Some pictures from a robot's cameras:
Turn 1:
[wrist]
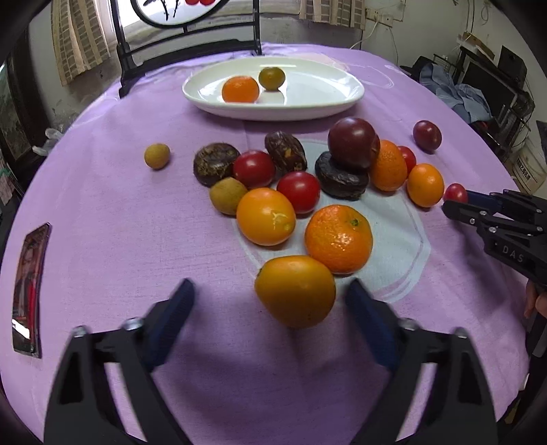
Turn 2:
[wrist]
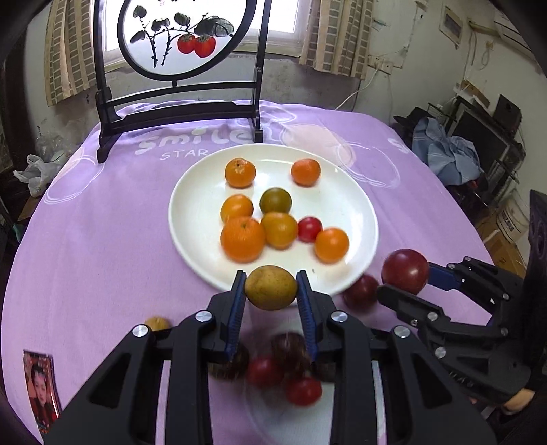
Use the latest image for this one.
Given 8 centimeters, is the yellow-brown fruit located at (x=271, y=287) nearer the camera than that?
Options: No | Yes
No
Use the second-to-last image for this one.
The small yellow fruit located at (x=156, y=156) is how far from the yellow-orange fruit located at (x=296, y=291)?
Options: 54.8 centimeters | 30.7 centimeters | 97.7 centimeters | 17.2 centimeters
17.2 centimeters
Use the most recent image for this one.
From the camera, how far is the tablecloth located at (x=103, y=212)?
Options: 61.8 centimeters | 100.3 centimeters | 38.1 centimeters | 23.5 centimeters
23.5 centimeters
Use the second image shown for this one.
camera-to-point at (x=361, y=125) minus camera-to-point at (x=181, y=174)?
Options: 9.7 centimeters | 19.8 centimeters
19.8 centimeters
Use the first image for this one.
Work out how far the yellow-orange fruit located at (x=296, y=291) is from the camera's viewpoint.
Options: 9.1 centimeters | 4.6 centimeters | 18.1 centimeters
9.1 centimeters
